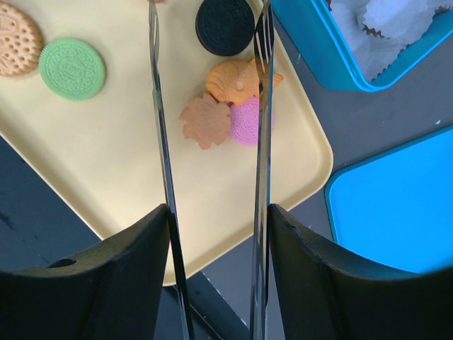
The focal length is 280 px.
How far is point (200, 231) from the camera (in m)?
0.273
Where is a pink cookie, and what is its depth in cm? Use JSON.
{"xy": [244, 115], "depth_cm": 24.1}
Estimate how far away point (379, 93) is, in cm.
27.2
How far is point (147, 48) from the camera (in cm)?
21.7
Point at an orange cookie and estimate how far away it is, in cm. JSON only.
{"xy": [231, 81], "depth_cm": 22.1}
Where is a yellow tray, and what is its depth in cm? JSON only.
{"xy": [92, 148], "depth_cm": 23.0}
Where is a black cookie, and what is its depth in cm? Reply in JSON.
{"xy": [225, 21], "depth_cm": 21.1}
